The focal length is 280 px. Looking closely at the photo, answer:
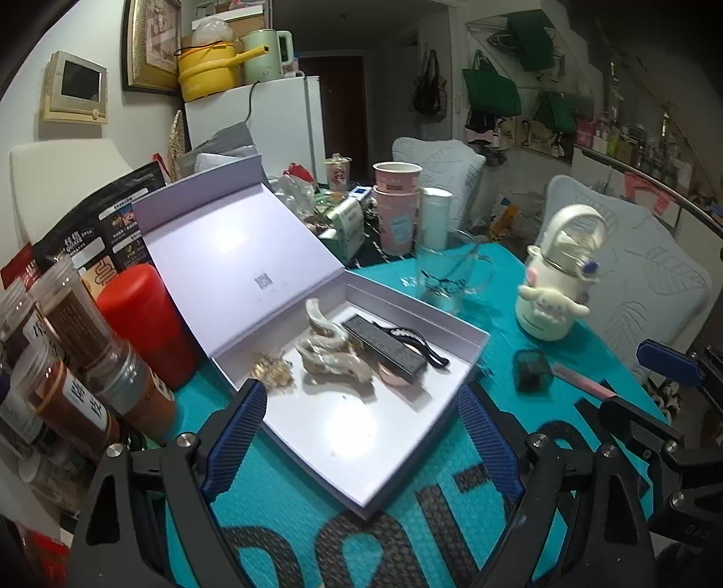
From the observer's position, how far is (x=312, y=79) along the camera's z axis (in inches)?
29.78

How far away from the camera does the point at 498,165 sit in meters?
1.79

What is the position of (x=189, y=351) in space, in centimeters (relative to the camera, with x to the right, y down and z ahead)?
(-22.5, 5.9, 31.4)

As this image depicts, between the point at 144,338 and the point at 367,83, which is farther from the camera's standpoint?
the point at 367,83

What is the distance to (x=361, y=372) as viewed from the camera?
28.1 cm

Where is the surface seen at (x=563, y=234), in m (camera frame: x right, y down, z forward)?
(0.247, -0.087, 0.263)

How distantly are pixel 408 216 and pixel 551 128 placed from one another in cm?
226.0

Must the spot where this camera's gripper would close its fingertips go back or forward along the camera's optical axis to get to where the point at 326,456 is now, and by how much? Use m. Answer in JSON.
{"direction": "forward", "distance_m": 0.111}

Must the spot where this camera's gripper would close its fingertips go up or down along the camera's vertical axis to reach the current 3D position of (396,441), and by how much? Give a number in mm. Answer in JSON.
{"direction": "down", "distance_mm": 100}

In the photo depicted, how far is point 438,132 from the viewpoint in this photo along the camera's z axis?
1.91m

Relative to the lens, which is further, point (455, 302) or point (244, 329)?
point (455, 302)

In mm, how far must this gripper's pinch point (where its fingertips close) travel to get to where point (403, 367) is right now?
151

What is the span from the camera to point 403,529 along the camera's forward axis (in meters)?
0.18

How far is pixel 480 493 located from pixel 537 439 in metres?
0.20

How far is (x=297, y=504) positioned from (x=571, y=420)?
0.31m

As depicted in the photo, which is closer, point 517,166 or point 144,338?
point 144,338

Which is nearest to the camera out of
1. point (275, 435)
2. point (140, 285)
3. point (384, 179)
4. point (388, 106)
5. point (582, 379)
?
point (275, 435)

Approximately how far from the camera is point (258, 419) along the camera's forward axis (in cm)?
10.1

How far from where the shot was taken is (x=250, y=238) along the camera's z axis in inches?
14.21

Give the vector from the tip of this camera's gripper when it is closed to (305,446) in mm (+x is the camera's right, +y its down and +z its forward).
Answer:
(-54, 106, 119)

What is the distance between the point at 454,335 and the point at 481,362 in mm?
54

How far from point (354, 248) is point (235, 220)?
0.795 feet

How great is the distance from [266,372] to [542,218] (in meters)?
2.27

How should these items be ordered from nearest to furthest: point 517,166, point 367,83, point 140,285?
point 140,285, point 517,166, point 367,83

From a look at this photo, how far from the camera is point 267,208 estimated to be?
398 millimetres

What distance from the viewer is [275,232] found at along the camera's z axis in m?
0.38

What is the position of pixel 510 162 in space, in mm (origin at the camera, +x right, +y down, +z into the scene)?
(1227, -1173, 1796)
